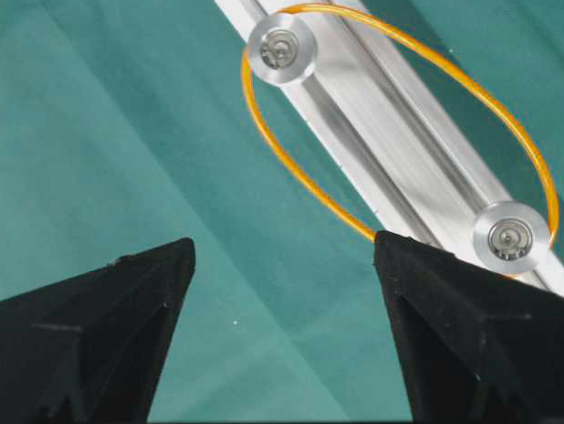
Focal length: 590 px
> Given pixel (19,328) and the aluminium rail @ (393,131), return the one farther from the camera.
the aluminium rail @ (393,131)
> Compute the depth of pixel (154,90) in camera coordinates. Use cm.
36.2 centimeters
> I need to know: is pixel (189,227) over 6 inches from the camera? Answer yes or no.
yes
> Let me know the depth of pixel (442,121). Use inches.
11.9 inches
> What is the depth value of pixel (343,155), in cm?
31.4 centimeters
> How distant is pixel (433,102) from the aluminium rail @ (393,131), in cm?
2.4 centimeters
